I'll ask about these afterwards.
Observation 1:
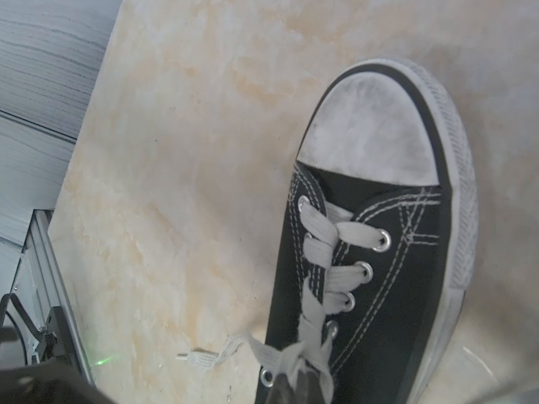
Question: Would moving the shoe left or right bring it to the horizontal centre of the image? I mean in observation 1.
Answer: left

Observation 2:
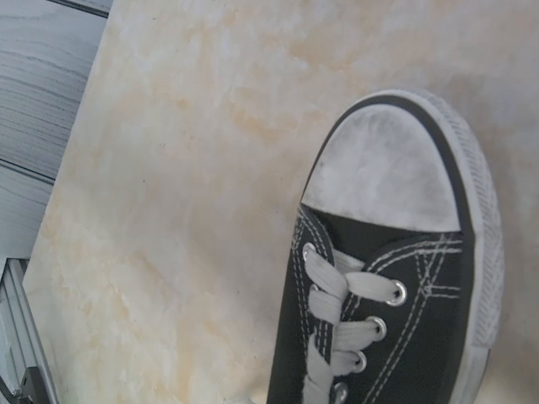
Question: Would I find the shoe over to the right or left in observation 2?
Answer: right

